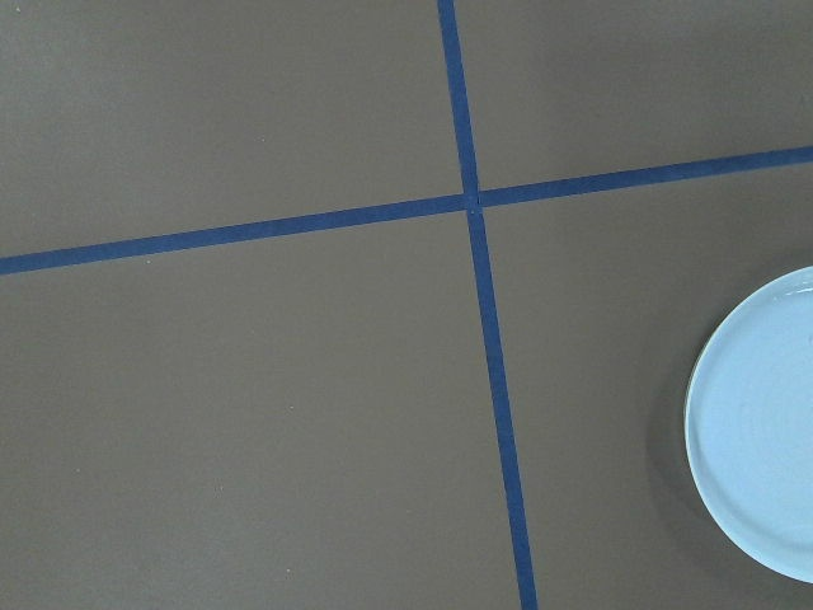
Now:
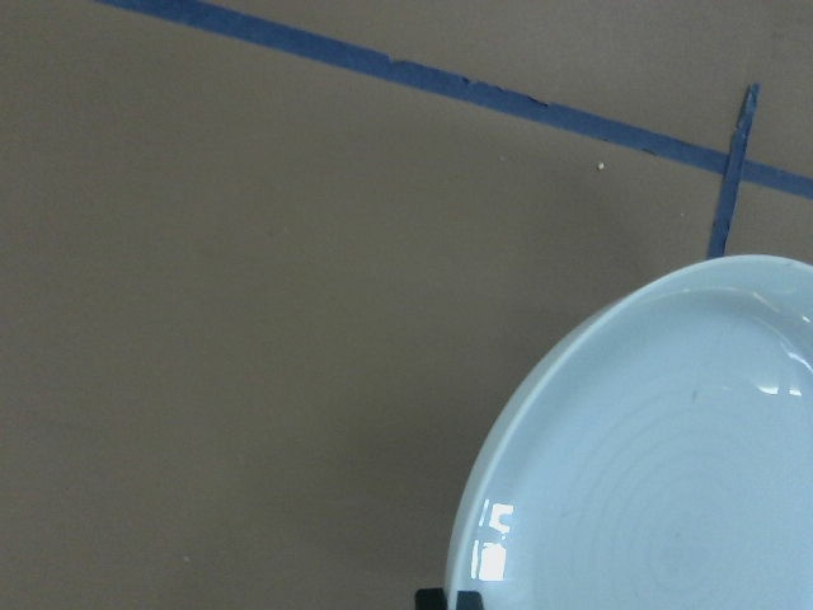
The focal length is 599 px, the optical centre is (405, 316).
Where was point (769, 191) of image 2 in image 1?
out of view
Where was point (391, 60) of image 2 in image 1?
out of view
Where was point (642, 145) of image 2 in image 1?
out of view
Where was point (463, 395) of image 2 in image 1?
out of view
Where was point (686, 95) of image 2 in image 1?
out of view
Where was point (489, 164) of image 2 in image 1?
out of view
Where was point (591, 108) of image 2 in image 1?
out of view
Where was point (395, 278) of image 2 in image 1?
out of view
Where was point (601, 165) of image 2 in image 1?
out of view
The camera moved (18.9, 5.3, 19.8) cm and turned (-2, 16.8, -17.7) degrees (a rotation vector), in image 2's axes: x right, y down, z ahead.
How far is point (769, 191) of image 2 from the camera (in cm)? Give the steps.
Same point in image 1: out of view, so can't triangulate
Depth by eye ≈ 28.6 cm
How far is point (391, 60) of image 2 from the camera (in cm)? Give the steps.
Same point in image 1: out of view, so can't triangulate
Depth by eye ≈ 23.0 cm
